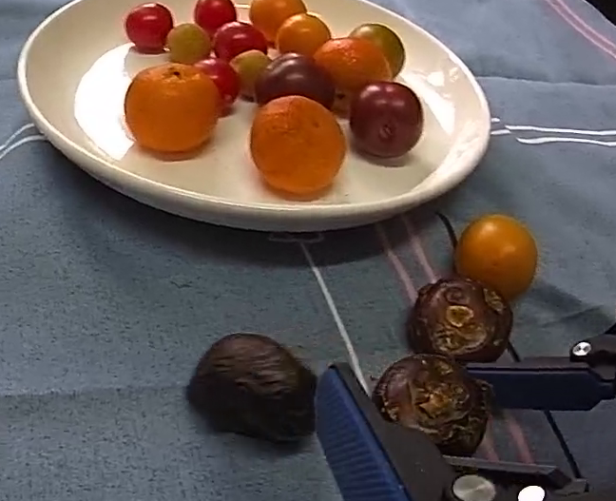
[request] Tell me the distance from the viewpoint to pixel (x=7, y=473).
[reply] 15.7 cm, roughly.
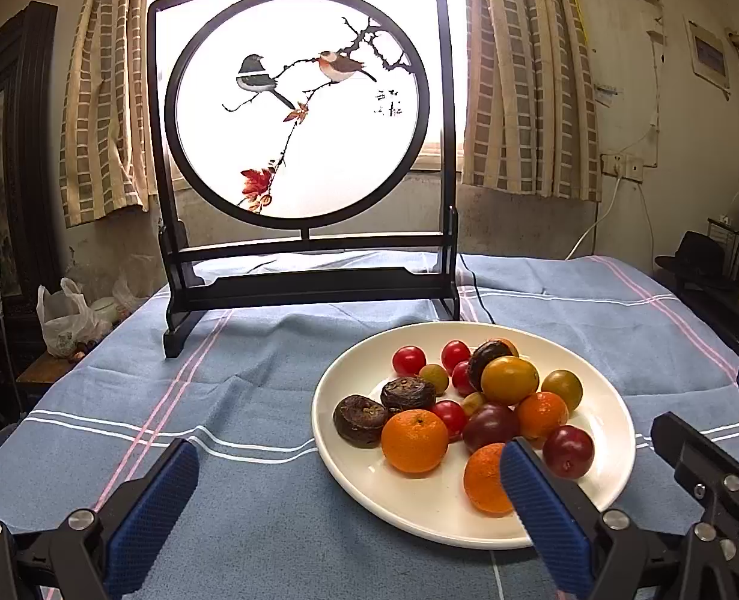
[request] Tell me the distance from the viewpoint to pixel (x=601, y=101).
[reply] 91.7 cm, roughly.
